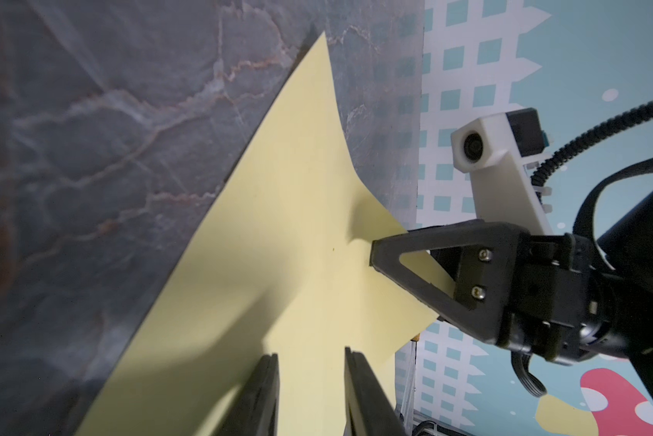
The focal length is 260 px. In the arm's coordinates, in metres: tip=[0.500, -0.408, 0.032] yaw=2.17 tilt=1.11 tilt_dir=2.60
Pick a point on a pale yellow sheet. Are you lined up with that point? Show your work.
Pale yellow sheet: pixel (275, 285)
Going straight down, the gripper lands at: (275, 360)
Gap right in the image ≈ -0.001 m
Gap up in the image ≈ 0.029 m
Image right, in the arm's axes = (cos(yaw), sin(yaw)) = (cos(2.17), sin(2.17)) = (-0.564, 0.826)
Image up, in the arm's axes = (-sin(yaw), cos(yaw)) = (-0.826, -0.564)
Move = gap right × image right + gap up × image up = -0.001 × (-0.564, 0.826) + 0.029 × (-0.826, -0.564) = (-0.023, -0.017) m
New position = tip + move = (0.500, -0.408) + (-0.023, -0.017) = (0.477, -0.425) m
Length of the move = √((-0.023)² + (-0.017)²) = 0.029 m
Lined up (within 0.02 m)? 0.029 ≥ 0.02, so no
